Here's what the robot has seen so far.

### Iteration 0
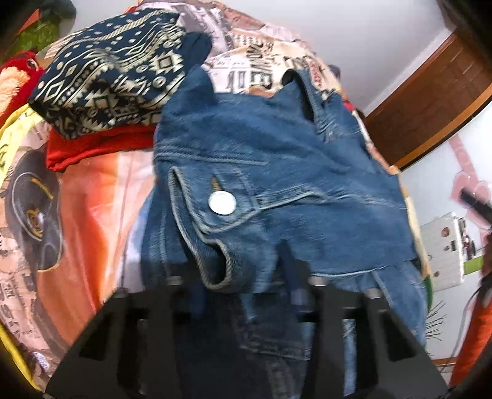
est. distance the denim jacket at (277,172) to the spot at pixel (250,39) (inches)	18.6
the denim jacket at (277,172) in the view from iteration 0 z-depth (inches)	6.4

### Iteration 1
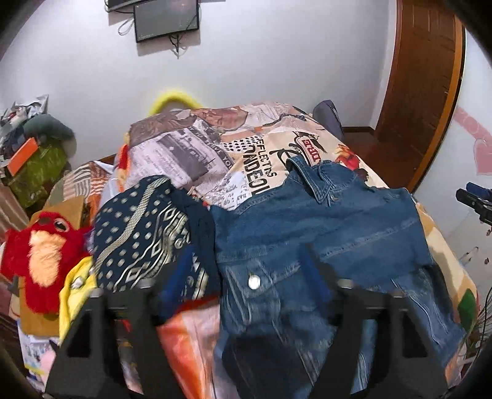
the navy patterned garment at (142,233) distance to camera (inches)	9.8
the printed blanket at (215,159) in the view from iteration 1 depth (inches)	19.2
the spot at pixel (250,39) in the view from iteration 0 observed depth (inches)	15.1

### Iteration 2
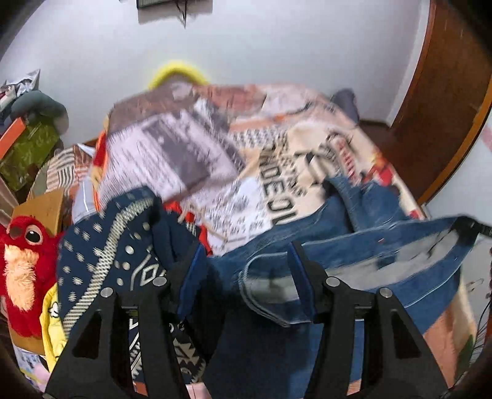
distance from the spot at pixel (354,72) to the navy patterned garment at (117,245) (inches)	65.7

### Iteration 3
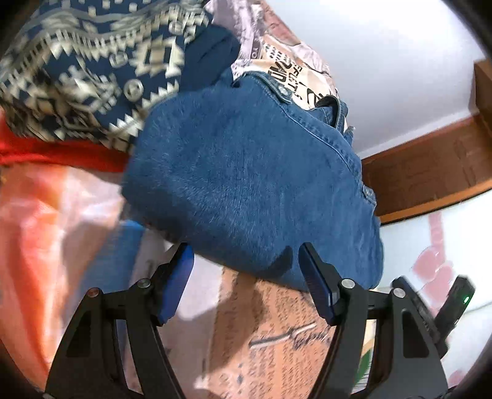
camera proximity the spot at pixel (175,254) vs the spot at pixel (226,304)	spot at pixel (175,254)
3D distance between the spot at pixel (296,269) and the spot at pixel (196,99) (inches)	5.7
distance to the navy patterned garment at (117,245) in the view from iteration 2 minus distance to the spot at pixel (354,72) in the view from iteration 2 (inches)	-35.1
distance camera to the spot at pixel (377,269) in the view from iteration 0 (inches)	5.9
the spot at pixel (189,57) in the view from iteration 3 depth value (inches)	3.7
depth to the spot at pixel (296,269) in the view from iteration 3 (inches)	5.8
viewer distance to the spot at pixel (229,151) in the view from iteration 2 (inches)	14.7
